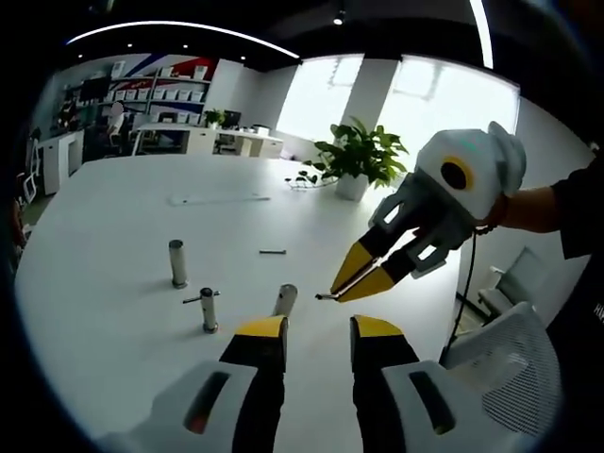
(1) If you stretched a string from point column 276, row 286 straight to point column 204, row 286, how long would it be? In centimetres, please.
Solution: 10.7
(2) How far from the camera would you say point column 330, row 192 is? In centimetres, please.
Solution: 87.1
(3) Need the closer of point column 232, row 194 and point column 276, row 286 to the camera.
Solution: point column 276, row 286
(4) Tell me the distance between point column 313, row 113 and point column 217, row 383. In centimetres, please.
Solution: 392.0
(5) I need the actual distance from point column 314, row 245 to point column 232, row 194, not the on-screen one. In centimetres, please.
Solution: 29.3
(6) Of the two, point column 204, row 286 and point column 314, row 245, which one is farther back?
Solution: point column 314, row 245
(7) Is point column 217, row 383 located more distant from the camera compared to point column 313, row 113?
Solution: Nope.
